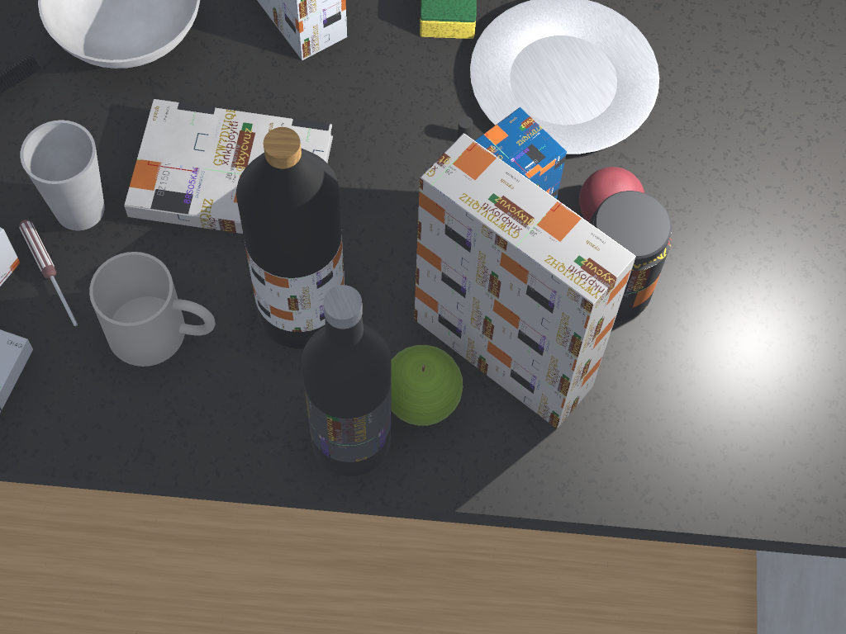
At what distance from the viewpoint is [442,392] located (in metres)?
1.365

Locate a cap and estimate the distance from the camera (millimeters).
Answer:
[465,126], 1529 millimeters

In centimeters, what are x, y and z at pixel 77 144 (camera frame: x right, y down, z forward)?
(-34.2, -17.0, 145.1)

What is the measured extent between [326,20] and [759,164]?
1.586 feet

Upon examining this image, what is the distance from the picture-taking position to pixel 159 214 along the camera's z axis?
149.3cm

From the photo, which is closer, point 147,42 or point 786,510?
point 786,510

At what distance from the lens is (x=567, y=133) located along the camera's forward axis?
1553mm

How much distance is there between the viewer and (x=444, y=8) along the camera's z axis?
1585 millimetres

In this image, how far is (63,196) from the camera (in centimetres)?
142.1

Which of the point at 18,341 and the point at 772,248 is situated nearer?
the point at 18,341

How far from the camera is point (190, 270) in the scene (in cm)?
148.4

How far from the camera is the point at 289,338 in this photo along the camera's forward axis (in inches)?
56.32

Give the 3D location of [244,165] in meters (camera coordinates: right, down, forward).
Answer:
(-0.183, -0.156, 1.511)

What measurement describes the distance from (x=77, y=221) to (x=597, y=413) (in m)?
0.554

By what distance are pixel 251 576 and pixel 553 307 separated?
1.052 meters

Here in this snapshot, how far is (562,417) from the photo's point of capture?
55.11 inches

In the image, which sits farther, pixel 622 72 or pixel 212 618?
pixel 212 618

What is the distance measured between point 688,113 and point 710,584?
842 millimetres

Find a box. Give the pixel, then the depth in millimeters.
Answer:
(515, 279), 1234 millimeters
